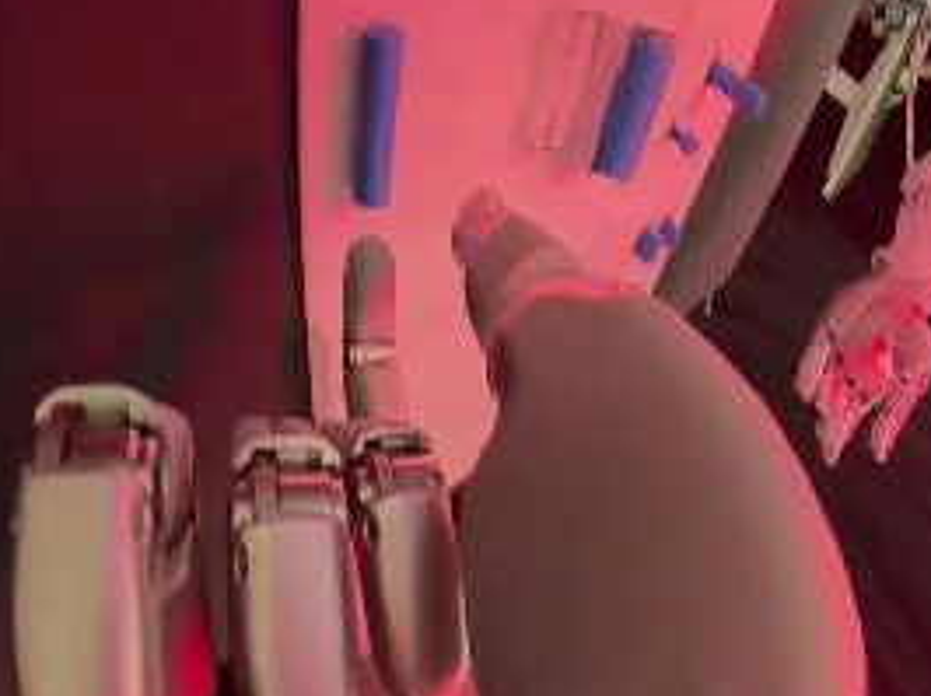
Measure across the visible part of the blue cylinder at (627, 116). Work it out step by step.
True span ≈ 6.2 cm
Edges: (606, 173), (659, 36)
Span in the image = √((659 − 606)² + (173 − 36)²) = 147 px
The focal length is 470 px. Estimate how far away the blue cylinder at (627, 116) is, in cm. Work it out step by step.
Distance from the camera = focal length × true span ÷ span in the image = 470 × 6.2 ÷ 147 = 19.8 cm
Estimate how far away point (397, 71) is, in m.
0.132
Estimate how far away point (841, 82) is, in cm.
113.2
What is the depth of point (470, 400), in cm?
32.7
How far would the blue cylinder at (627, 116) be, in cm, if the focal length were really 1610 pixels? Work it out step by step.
Distance from the camera = focal length × true span ÷ span in the image = 1610 × 6.2 ÷ 147 = 67.9 cm
